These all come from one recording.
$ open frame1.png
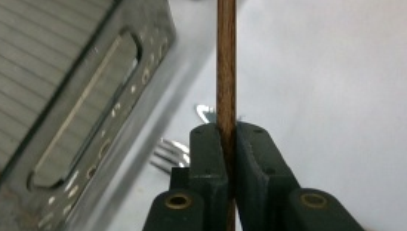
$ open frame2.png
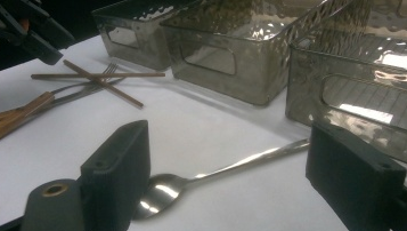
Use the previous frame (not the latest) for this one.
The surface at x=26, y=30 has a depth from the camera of 21.9 cm.
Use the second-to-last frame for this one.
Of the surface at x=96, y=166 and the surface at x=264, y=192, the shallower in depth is the surface at x=264, y=192.
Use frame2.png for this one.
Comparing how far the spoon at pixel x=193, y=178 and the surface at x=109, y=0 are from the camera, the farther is the surface at x=109, y=0.
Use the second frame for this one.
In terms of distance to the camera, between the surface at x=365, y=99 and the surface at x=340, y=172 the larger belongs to the surface at x=365, y=99.
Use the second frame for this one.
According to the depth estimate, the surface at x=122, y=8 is 44.9 cm from the camera.
